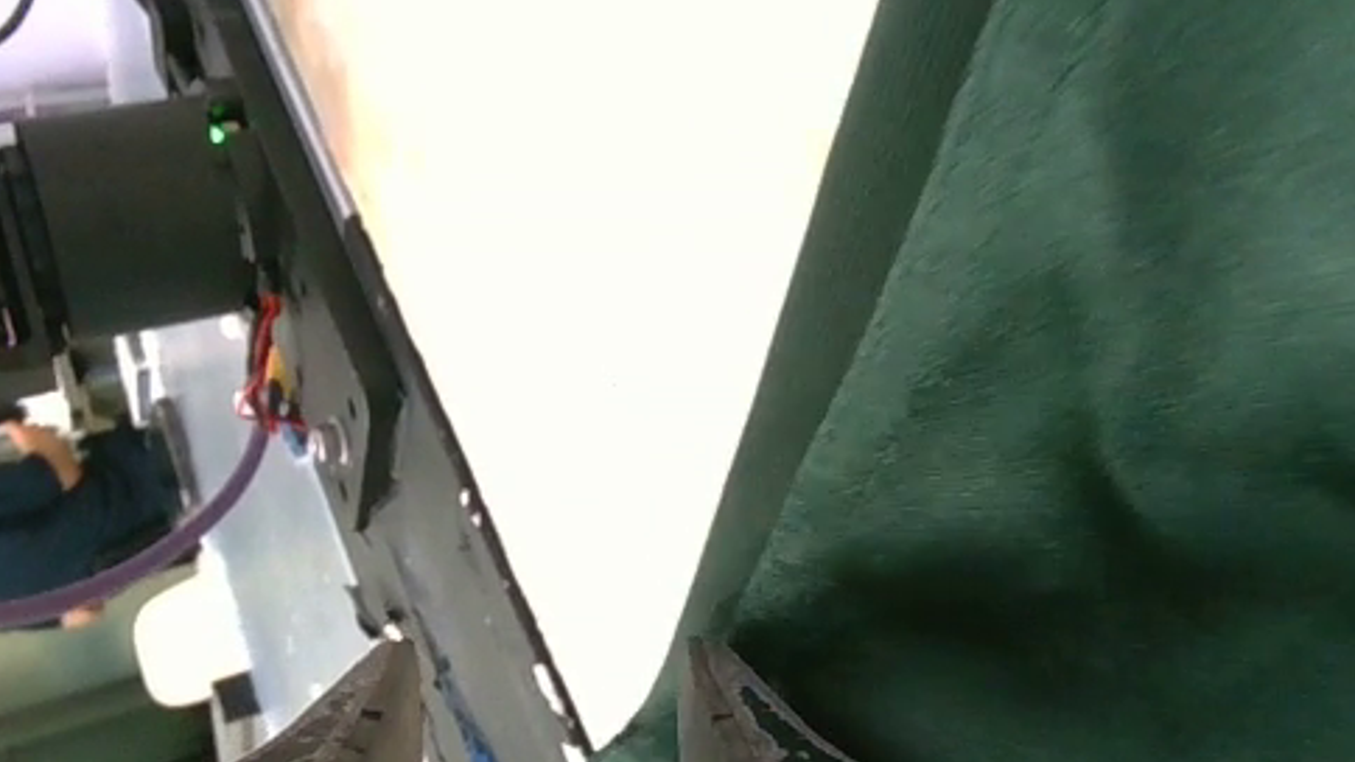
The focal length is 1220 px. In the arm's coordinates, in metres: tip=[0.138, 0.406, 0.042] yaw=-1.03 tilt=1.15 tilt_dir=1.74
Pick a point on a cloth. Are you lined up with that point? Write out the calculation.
Cloth: pixel (1252, 584)
Spot straight below the gripper: (713, 614)
Error right in the picture: about 0.058 m
Error up in the picture: about 0.036 m
Picture right, in the arm's axes = (cos(yaw), sin(yaw)) = (cos(-1.03), sin(-1.03)) = (0.515, -0.857)
Picture up, in the arm's axes = (-sin(yaw), cos(yaw)) = (0.857, 0.515)
Move = error right * picture right + error up * picture up = 0.058 * (0.515, -0.857) + 0.036 * (0.857, 0.515) = (0.061, -0.031) m
New position = tip + move = (0.138, 0.406) + (0.061, -0.031) = (0.199, 0.375) m
Length of the move = sqrt(0.061^2 + (-0.031)^2) = 0.068 m
Lined up (within 0.02 m)? 0.068 >= 0.02, so no
